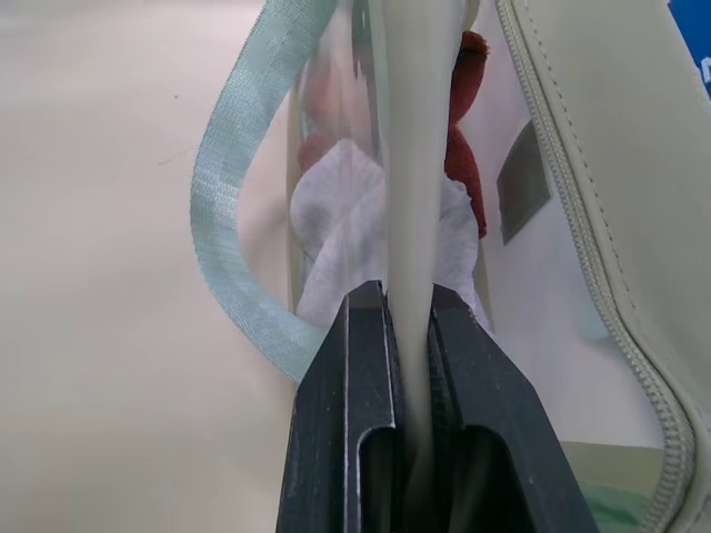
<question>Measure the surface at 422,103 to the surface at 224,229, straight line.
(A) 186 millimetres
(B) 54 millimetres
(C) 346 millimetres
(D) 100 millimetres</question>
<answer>D</answer>
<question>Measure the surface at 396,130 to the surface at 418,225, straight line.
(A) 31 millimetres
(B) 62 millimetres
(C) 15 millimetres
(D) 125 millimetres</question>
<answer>C</answer>
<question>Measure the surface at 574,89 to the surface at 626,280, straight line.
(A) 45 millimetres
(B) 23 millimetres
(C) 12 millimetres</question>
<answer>A</answer>
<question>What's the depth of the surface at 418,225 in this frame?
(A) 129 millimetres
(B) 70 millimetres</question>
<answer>B</answer>
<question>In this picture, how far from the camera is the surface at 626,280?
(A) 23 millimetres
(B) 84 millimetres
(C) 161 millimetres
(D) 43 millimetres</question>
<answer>B</answer>
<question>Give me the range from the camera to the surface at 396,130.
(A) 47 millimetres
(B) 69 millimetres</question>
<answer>B</answer>
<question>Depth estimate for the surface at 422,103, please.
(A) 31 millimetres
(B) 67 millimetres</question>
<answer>B</answer>
